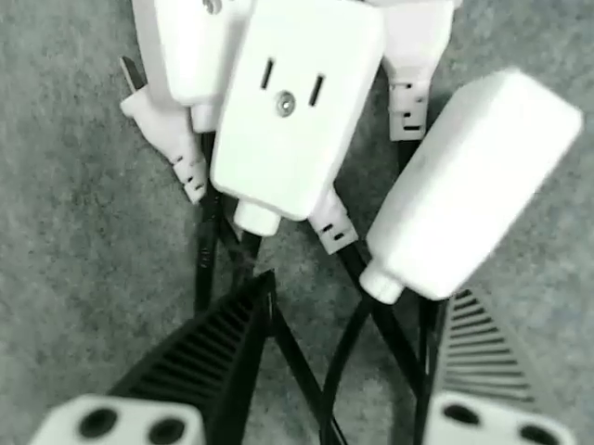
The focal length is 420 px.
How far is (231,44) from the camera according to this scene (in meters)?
0.107

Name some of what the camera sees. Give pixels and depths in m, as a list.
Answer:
- white rectangular outlet socket (297, 102): 0.094 m
- white two-prong plug (158, 125): 0.127 m

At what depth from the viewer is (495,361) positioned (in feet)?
0.281

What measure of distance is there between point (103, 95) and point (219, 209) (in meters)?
0.056

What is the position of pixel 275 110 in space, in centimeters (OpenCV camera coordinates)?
(-0.5, -2.6, 9.6)

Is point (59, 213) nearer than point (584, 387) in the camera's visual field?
No

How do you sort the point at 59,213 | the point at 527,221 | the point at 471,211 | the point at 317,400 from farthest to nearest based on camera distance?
the point at 59,213 → the point at 317,400 → the point at 527,221 → the point at 471,211

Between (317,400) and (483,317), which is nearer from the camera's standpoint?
(483,317)

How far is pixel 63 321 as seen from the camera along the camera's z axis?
6.22 inches

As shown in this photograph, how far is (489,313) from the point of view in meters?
0.100

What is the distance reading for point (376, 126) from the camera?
0.378 ft

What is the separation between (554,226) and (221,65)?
94 mm

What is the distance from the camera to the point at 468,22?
10.5 cm

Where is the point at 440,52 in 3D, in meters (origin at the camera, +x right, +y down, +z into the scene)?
(0.035, -0.041, 0.101)

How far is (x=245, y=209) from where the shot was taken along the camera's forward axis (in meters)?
0.105

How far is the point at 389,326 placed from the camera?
11.8 centimetres

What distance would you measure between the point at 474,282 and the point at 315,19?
7.7cm

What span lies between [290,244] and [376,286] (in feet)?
0.121
